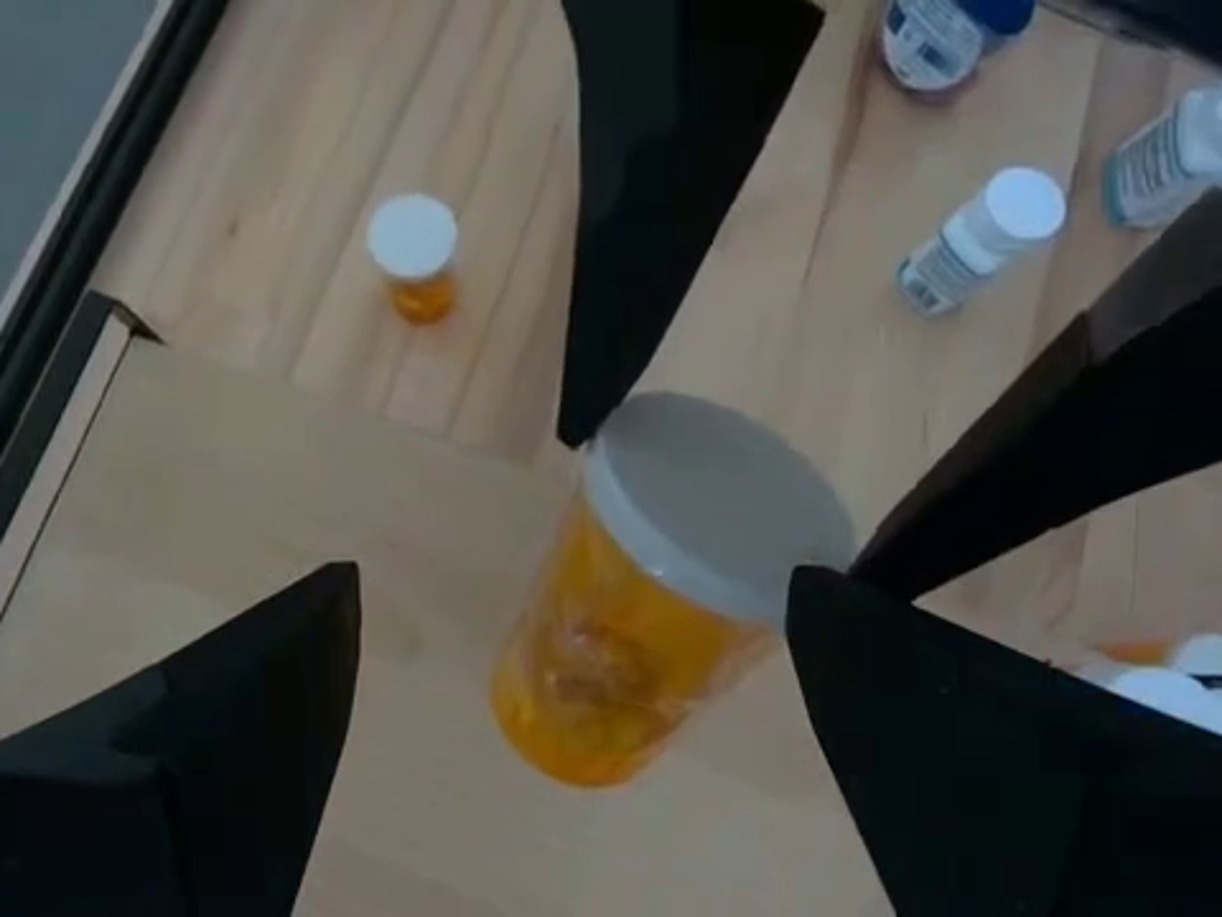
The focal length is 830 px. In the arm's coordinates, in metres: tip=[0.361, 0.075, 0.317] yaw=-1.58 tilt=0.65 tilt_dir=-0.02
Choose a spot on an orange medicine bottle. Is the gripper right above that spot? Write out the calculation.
Orange medicine bottle: pixel (642, 625)
Spot straight below the gripper: (573, 634)
Gap right in the image ≈ 0.010 m
Gap up in the image ≈ 0.000 m
Image right, in the arm's axes = (cos(yaw), sin(yaw)) = (cos(-1.58), sin(-1.58)) = (-0.009, -1.000)
Image up, in the arm's axes = (-sin(yaw), cos(yaw)) = (1.000, -0.009)
Move = gap right * image right + gap up * image up = 0.010 * (-0.009, -1.000) + 0.000 * (1.000, -0.009) = (0.000, -0.010) m
Target = tip + move = (0.361, 0.075) + (0.000, -0.010) = (0.361, 0.065) m
Distance to move = sqrt(0.000^2 + (-0.010)^2) = 0.010 m
Lined up (within 0.02 m)? 0.010 < 0.02, so yes
